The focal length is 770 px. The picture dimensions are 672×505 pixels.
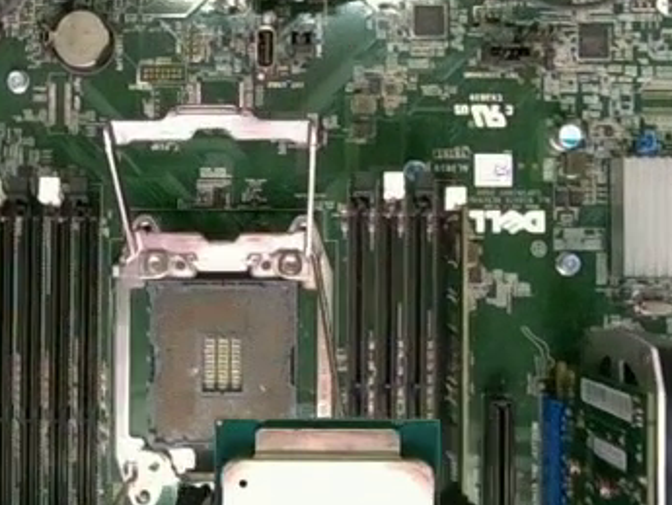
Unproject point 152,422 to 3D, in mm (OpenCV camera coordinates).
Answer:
(-64, 59, 266)

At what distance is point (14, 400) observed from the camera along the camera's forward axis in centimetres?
26.4

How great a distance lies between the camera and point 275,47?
0.847ft

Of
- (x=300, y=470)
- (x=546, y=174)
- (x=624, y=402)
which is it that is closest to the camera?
(x=300, y=470)

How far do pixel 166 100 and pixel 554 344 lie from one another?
16.1 centimetres

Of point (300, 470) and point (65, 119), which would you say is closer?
point (300, 470)

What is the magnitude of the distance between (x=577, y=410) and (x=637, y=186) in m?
0.079

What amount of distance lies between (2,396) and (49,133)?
3.69 inches

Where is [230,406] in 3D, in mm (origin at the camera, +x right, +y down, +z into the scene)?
(-37, 53, 267)

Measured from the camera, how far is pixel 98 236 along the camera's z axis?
0.264 m

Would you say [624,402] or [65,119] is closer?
[624,402]

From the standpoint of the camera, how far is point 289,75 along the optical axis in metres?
0.271

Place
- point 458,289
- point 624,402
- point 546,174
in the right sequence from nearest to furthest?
point 624,402, point 458,289, point 546,174

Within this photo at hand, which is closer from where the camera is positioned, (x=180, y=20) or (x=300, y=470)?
(x=300, y=470)

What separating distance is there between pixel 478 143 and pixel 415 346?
74mm

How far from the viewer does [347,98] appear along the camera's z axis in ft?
0.895

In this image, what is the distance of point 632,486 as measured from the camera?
217 millimetres

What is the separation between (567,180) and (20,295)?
0.196m

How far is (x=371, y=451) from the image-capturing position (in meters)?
0.156

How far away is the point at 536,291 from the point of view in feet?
0.912

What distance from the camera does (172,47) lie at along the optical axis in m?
0.268

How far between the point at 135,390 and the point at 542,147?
16.7 cm

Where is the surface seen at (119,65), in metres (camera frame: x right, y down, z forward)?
(-0.077, -0.066, 0.267)
